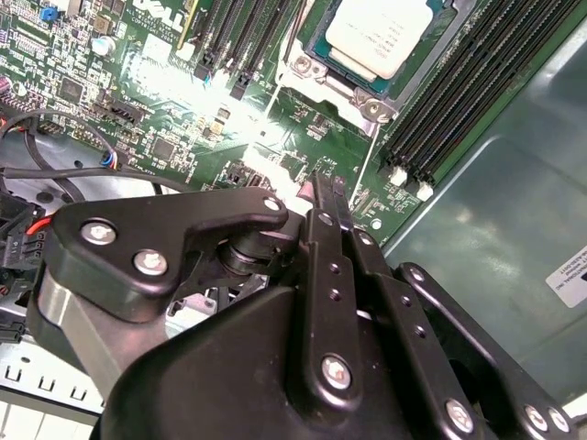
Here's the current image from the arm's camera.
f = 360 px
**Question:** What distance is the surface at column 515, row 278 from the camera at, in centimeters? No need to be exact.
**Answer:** About 16 cm from the camera.

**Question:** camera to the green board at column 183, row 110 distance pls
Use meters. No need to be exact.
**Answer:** About 0.21 m.

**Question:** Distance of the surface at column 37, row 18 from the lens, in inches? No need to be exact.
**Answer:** That's 7 in.

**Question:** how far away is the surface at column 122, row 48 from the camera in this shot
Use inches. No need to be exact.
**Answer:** Approximately 8 in.

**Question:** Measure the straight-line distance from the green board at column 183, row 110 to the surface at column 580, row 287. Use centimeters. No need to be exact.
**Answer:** Around 21 cm, point to point.

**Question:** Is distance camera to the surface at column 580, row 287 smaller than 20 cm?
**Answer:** yes

